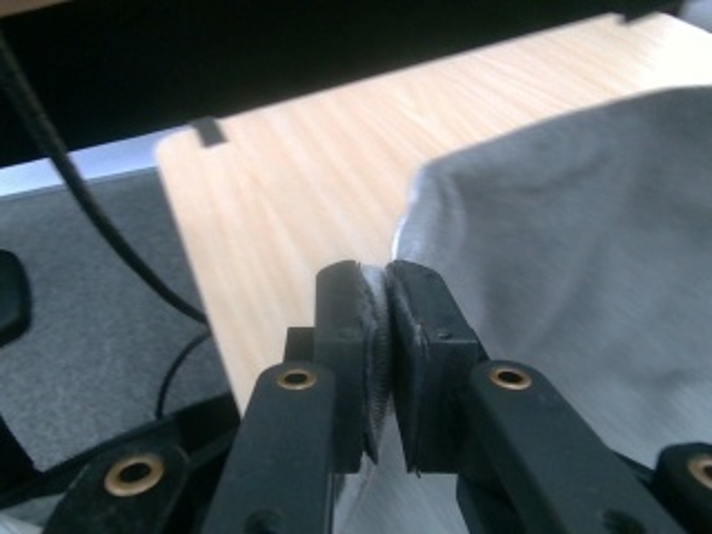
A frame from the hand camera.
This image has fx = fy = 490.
What distance separates the floor at (x=81, y=290) from the camera? Round it.
Approx. 111 centimetres.

Distance of the spot at (x=145, y=366) from camera < 42 centimetres? (Y/N)
N.

Tell me the distance from the camera to the spot at (x=390, y=232). Round it.
Approx. 35 centimetres.

Tell me the distance from the viewpoint to the spot at (x=208, y=281). Round it.
Approx. 32 centimetres.

In the actual world, the floor at (x=81, y=290) is how far from the spot at (x=145, y=366)? Round it.
Approx. 29 centimetres.

